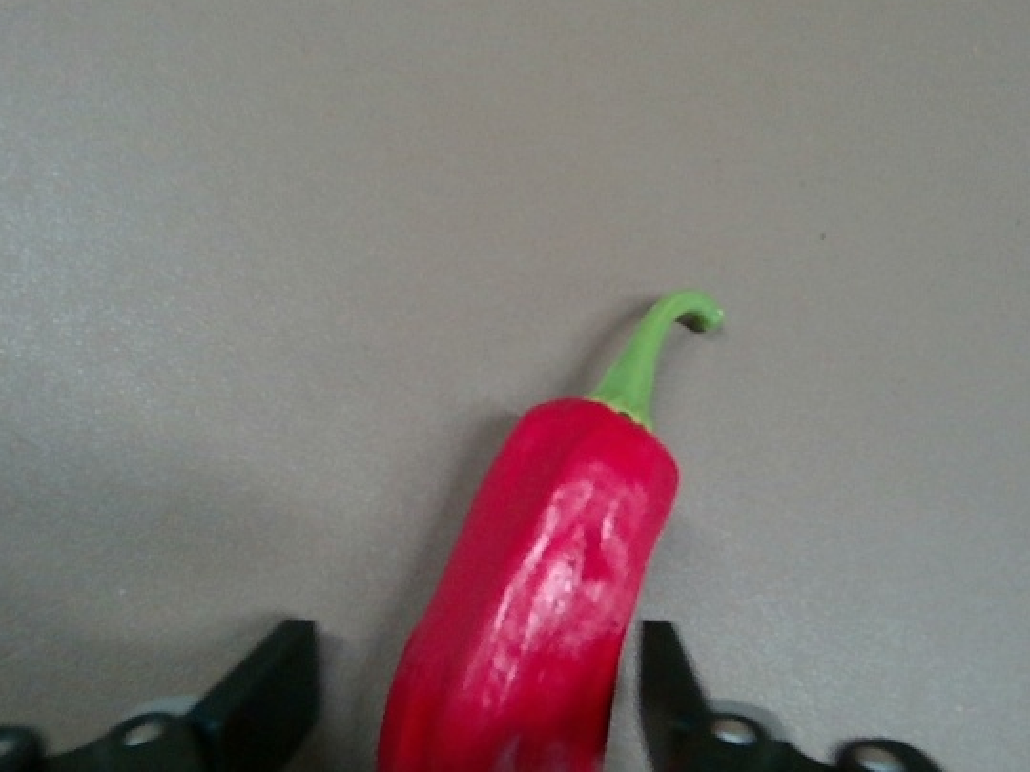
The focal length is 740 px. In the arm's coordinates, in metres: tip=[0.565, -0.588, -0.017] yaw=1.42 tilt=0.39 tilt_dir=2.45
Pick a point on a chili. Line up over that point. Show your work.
Chili: at (529, 649)
Spot straight below the gripper: (478, 678)
Error right in the picture ≈ 0.002 m
Error up in the picture ≈ 0.009 m
Picture right, in the arm's axes = (cos(yaw), sin(yaw)) = (cos(1.42), sin(1.42)) = (0.150, 0.989)
Picture up, in the arm's axes = (-sin(yaw), cos(yaw)) = (-0.989, 0.150)
Move = error right × picture right + error up × picture up = 0.002 × (0.150, 0.989) + 0.009 × (-0.989, 0.150) = (-0.009, 0.003) m
Target = tip + move = (0.565, -0.588) + (-0.009, 0.003) = (0.556, -0.585) m
Distance to move = √((-0.009)² + 0.003²) = 0.009 m
Lined up before moving (within 0.02 m)? 0.009 < 0.02, so yes
